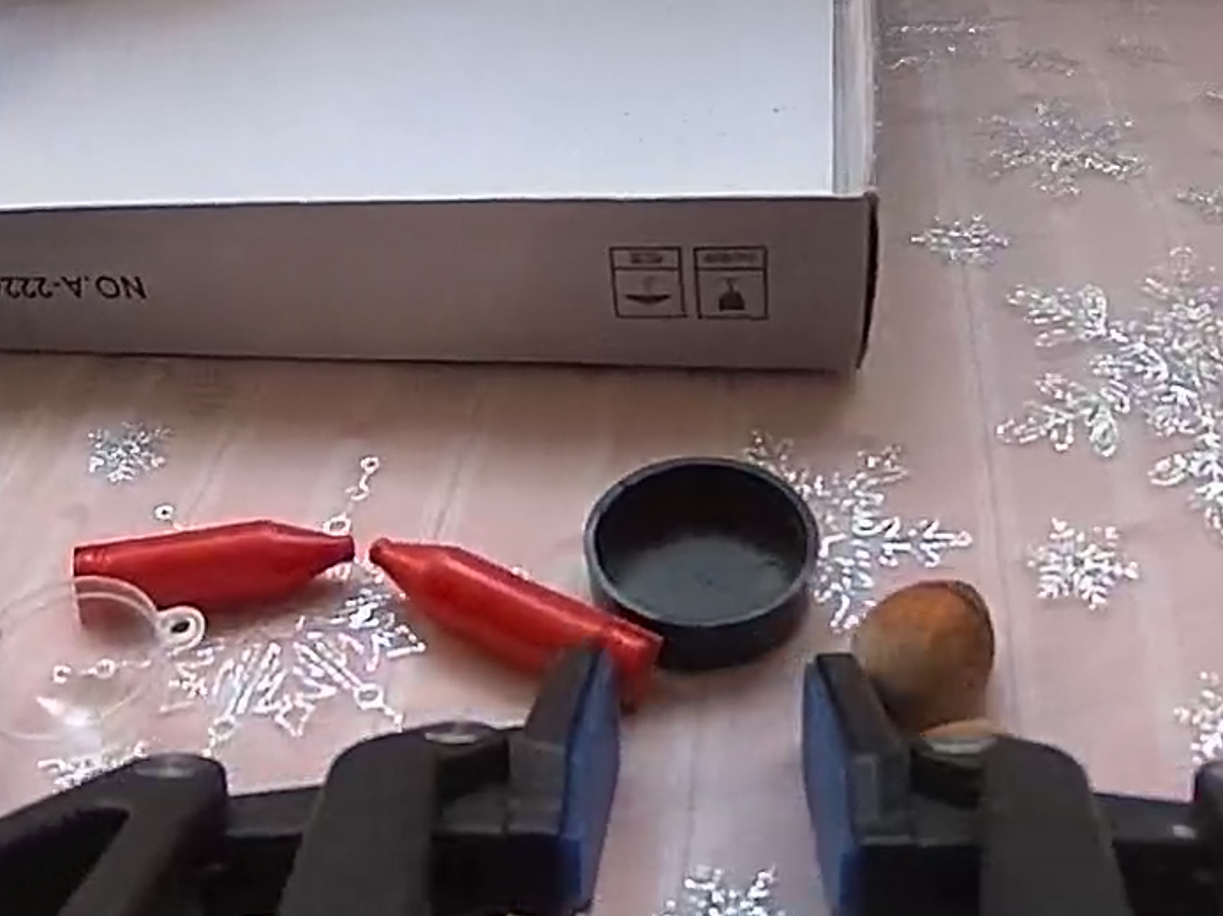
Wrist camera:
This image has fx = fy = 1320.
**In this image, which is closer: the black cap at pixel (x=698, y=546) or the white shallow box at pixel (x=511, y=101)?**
The closer one is the black cap.

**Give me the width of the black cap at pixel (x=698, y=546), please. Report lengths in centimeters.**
About 3.3 cm, judging by the image.

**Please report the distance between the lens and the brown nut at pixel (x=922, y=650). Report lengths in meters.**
About 0.157 m from the camera.

